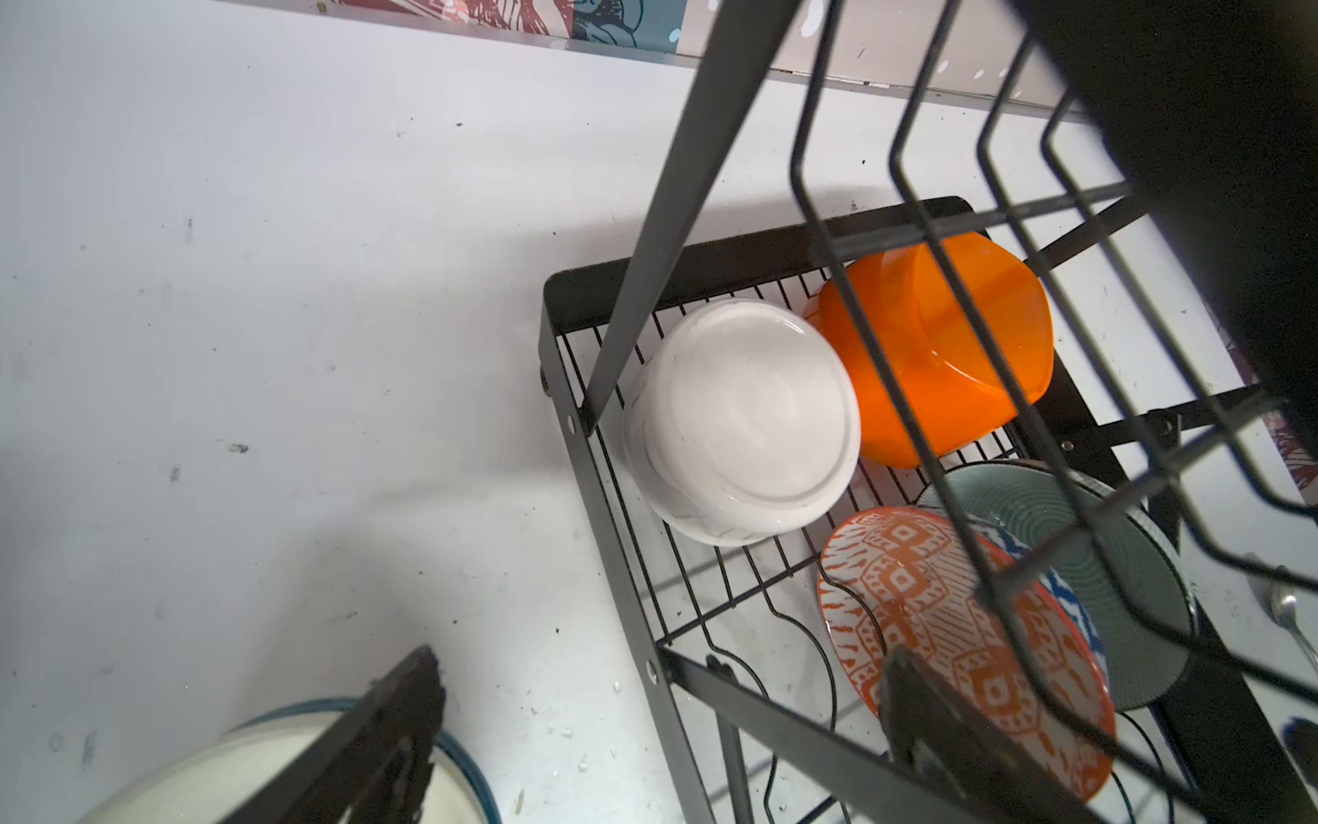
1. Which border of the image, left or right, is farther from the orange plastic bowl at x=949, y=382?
left
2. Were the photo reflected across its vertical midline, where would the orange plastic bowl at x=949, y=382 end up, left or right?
left
